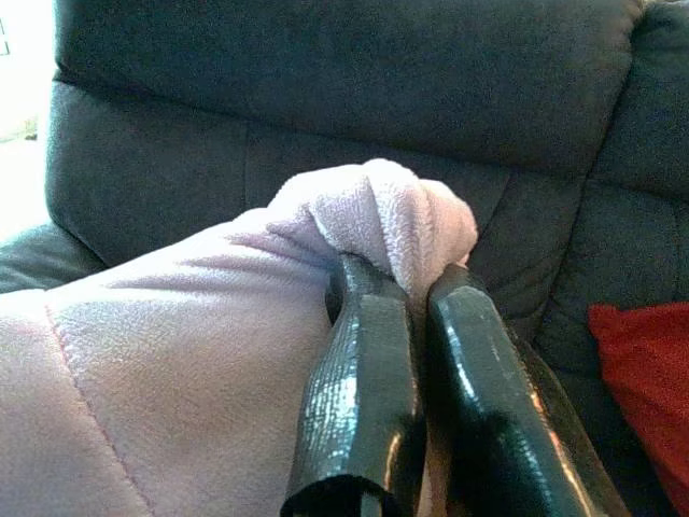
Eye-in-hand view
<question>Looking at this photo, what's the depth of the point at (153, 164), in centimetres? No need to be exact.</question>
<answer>About 52 cm</answer>
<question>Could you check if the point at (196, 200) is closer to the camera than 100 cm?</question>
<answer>Yes</answer>
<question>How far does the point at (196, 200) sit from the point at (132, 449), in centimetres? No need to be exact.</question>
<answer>About 46 cm</answer>
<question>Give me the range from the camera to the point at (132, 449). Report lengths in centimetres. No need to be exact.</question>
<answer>About 8 cm</answer>
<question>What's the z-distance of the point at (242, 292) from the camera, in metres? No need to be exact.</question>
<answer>About 0.10 m</answer>
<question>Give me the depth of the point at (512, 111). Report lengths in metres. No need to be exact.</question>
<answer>About 0.48 m</answer>
